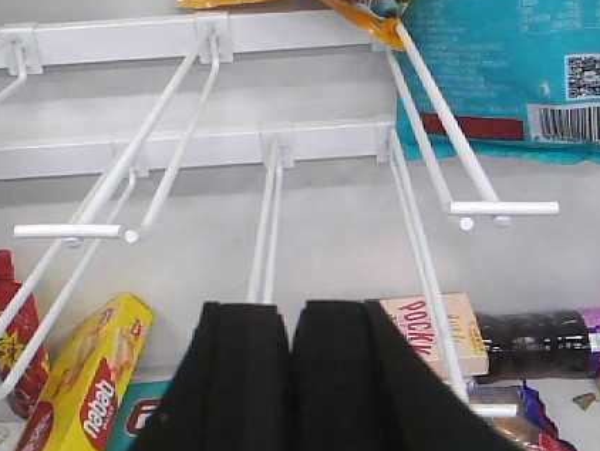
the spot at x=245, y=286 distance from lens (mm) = 693
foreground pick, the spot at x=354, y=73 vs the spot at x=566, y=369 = spot at x=354, y=73
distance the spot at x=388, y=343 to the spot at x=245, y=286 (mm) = 595
